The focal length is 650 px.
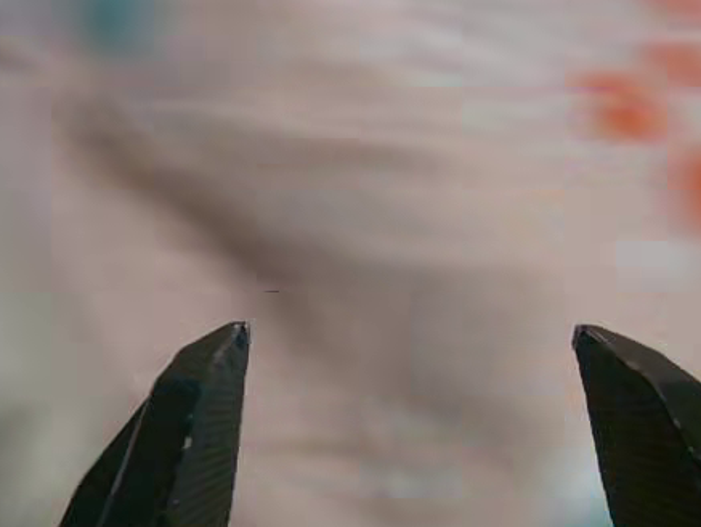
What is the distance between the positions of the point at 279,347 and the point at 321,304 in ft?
0.095

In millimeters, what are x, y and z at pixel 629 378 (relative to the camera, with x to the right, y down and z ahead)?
(40, 17, 92)

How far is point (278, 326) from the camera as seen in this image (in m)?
0.259

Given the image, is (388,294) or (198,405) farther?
(388,294)

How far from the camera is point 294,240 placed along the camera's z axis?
0.247 meters

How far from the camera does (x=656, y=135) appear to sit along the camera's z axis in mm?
297

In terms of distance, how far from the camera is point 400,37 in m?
0.264

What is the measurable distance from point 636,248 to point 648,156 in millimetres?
55

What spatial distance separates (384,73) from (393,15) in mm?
35

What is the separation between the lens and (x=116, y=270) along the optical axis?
0.283 m

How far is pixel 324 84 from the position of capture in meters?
0.250

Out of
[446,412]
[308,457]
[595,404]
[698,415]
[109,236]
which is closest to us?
[698,415]

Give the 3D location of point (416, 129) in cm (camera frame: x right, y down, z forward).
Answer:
(2.5, -5.0, 24.5)

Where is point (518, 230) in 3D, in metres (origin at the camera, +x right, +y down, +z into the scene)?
(0.062, -0.012, 0.238)

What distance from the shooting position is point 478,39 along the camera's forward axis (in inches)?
11.02

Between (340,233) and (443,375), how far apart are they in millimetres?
64

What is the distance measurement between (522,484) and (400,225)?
10.1cm

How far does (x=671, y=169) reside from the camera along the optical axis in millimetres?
291

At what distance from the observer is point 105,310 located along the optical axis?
277 millimetres

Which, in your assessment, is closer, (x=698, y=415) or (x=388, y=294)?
(x=698, y=415)

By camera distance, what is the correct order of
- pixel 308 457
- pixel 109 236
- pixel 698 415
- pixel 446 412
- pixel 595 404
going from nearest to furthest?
pixel 698 415 → pixel 595 404 → pixel 446 412 → pixel 308 457 → pixel 109 236

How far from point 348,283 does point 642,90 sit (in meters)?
0.183

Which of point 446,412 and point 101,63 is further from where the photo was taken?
point 101,63
